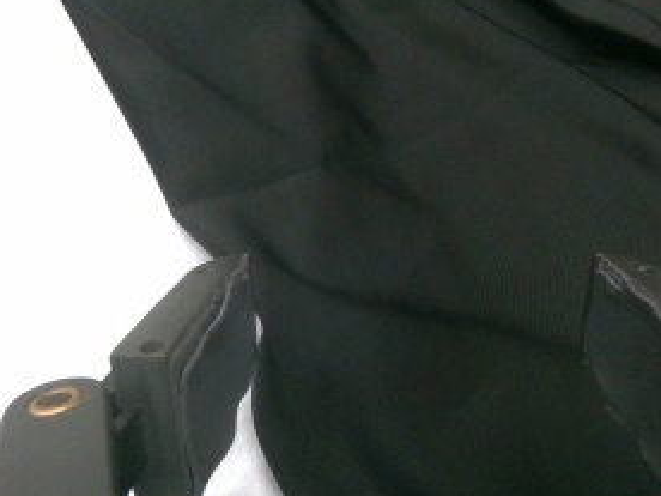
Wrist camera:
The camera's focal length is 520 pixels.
1. Tell me which of point (144, 267) and the shorts at pixel (484, 185) is more distant from the lens.
the shorts at pixel (484, 185)
2. Camera distance of point (152, 360)? Roughly is fine.
0.07 m
3. Looking at this photo, would you say point (247, 406) is nearer to the camera than point (657, 13)?
yes
4. How far is it from the shorts at pixel (484, 185) over to point (202, 358)? Roughly is fine.
0.11 m
5. What depth does the camera see point (202, 358) at? Roughly is fine.
0.08 m
